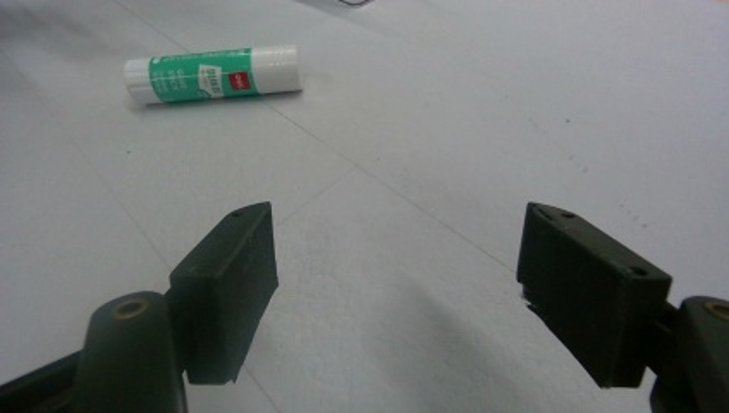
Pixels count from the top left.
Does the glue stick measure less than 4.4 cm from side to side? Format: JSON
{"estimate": true}

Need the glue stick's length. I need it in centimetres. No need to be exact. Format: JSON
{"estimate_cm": 10}

